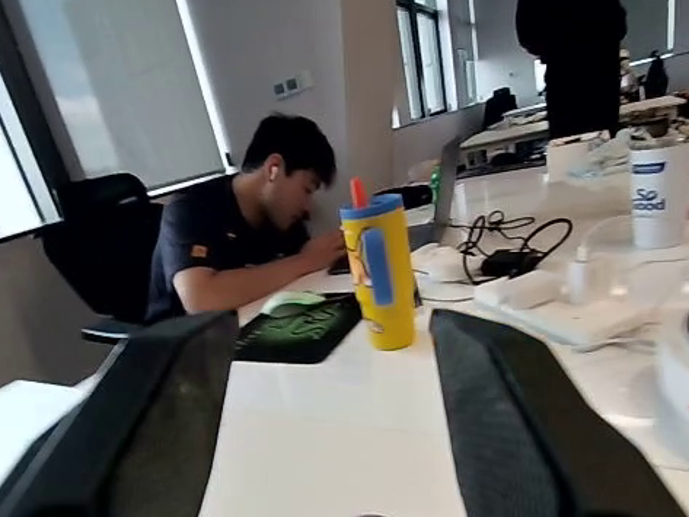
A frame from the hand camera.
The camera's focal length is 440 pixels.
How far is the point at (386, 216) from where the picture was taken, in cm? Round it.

Around 56 cm

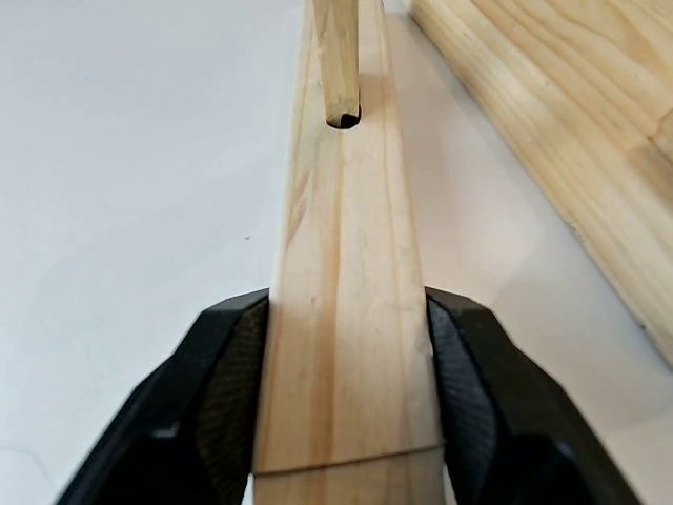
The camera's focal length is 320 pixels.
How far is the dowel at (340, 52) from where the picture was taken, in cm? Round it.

Around 10 cm

